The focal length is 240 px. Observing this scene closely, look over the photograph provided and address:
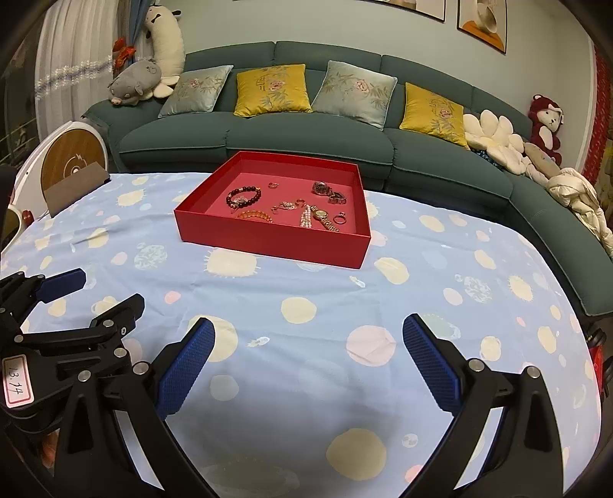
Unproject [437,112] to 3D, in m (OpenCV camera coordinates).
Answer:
(0.733, -0.763, 1.014)

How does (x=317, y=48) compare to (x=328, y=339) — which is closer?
(x=328, y=339)

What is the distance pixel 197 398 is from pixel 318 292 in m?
0.162

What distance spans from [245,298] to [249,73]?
56.22 inches

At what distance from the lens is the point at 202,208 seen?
0.332 meters

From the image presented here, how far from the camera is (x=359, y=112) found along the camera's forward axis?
1083 millimetres

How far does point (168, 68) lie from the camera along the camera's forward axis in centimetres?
112.9

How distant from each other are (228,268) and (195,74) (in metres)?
1.540

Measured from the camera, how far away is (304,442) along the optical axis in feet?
0.433

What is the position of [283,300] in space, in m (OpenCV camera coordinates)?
(-0.024, 0.053, 0.237)

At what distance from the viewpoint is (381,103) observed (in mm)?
1056

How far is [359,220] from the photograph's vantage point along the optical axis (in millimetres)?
322

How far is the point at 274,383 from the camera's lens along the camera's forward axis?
17.0 cm

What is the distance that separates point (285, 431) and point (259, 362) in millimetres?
64

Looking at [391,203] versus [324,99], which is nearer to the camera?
[391,203]

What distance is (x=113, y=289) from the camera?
0.701ft

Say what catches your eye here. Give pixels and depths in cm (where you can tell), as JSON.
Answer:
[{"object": "dark bead bracelet", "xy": [244, 197]}, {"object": "brown card", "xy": [75, 188]}, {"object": "silver watch", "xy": [328, 191], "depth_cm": 41.1}, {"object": "red tray", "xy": [267, 241], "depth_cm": 26.9}, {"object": "gold watch", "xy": [326, 220], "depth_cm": 34.8}, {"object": "pearl strand", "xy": [305, 217]}]

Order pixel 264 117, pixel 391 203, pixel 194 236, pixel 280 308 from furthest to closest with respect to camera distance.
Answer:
pixel 264 117, pixel 391 203, pixel 194 236, pixel 280 308
